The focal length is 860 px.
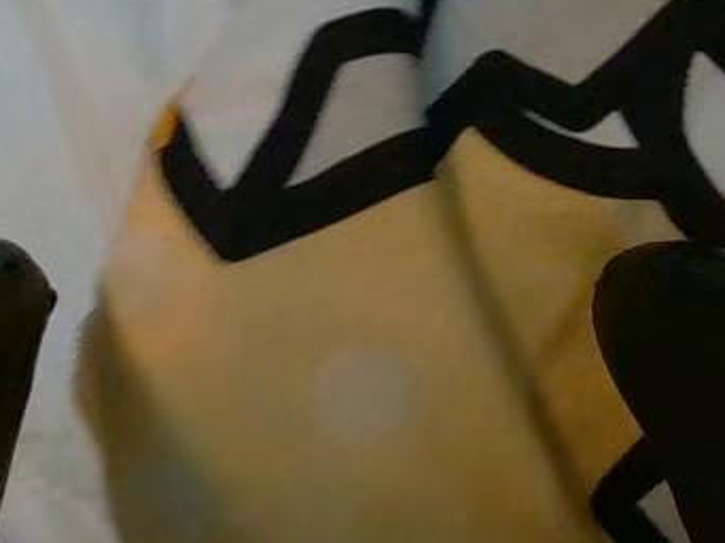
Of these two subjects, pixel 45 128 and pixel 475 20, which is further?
pixel 45 128

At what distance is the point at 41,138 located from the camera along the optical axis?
0.485ft

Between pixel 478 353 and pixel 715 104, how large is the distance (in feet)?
0.152

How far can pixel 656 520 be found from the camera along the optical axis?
0.106 m

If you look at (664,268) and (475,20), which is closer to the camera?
(664,268)

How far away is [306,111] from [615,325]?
4.5cm

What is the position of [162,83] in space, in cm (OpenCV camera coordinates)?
(-3.5, -3.2, 14.3)

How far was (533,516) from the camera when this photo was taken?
4.02 inches

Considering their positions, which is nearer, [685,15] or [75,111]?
[685,15]

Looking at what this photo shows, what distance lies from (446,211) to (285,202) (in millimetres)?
20

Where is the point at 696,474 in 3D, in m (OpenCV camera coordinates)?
(0.032, 0.019, 0.090)

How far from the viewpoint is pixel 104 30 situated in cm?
15.2

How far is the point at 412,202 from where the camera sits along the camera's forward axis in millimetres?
106

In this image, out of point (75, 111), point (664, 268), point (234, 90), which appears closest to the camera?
point (664, 268)

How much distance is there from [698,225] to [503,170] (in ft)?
0.083

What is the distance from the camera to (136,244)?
109 millimetres

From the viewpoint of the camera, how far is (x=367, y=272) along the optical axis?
104mm

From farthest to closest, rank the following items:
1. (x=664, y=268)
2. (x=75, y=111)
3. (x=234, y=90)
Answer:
(x=75, y=111) → (x=234, y=90) → (x=664, y=268)

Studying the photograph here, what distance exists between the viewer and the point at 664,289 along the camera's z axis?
0.091m

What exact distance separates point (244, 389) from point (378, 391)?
16 mm

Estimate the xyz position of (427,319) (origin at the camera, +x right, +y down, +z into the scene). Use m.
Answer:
(0.007, 0.006, 0.103)

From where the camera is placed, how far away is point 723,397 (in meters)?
0.084
